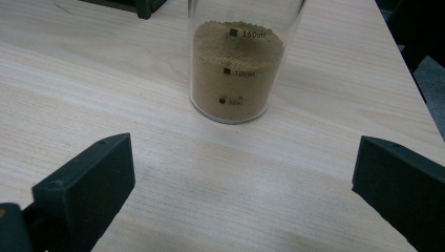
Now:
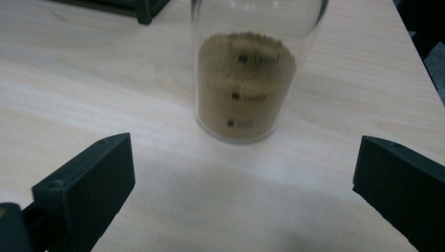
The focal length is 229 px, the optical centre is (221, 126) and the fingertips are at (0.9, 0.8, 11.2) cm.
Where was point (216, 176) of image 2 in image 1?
[208, 151]
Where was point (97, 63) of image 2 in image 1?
[96, 49]
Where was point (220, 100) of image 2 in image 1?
[213, 76]
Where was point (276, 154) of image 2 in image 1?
[266, 134]
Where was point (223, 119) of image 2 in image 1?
[215, 96]
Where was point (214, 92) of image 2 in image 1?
[207, 69]
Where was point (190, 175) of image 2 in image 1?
[183, 151]
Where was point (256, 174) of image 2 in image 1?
[247, 151]
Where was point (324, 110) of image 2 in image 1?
[311, 99]
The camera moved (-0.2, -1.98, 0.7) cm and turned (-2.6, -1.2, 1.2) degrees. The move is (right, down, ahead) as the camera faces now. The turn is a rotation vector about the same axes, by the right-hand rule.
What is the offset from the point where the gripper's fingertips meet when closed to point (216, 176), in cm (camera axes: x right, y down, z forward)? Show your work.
Match in image 1: (208, 151)
Lens distortion: small
Corrected for the turn = (208, 151) rotated by (2.6, 1.2, -1.2) degrees = (213, 141)
Disparity in y = 141 - 176 = -35 px
Pixels from centre = 141 - 126 = 15 px
Depth = (focal length * move down - pixels from centre * move ahead) / disparity = (229 * (-1.98) - 15 * 0.7) / (-35) = (-453.42 - 10.5) / (-35) = -463.92 / (-35) = 13.3 cm
Right of the camera = (x - centre x) * depth / focal length = (216 - 221) * 13.3 / 229 = -0.3 cm
Down from the camera = (y - centre y) * depth / focal length = (176 - 126) * 13.3 / 229 = 2.9 cm
Offset = (right, down, depth) - fingertips = (-0.3, 2.9, 13.3) - (0.9, 0.8, 11.2) = (-1.2, 2.1, 2.1) cm
Would closing now pinch that exact spot? no
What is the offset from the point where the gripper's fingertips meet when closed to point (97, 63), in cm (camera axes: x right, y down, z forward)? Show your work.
Match in image 1: (96, 49)
Lens distortion: small
Corrected for the turn = (96, 49) rotated by (2.6, 1.2, -1.2) degrees = (99, 41)
Disparity in y = 41 - 63 = -22 px
Pixels from centre = 41 - 126 = -85 px
Depth = (focal length * move down - pixels from centre * move ahead) / disparity = (229 * (-1.98) - (-85) * 0.7) / (-22) = (-453.42 - (-59.5)) / (-22) = -393.92 / (-22) = 17.9 cm
Right of the camera = (x - centre x) * depth / focal length = (97 - 221) * 17.9 / 229 = -9.7 cm
Down from the camera = (y - centre y) * depth / focal length = (63 - 126) * 17.9 / 229 = -4.9 cm
Offset = (right, down, depth) - fingertips = (-9.7, -4.9, 17.9) - (0.9, 0.8, 11.2) = (-10.6, -5.7, 6.7) cm
Would closing now pinch that exact spot? no
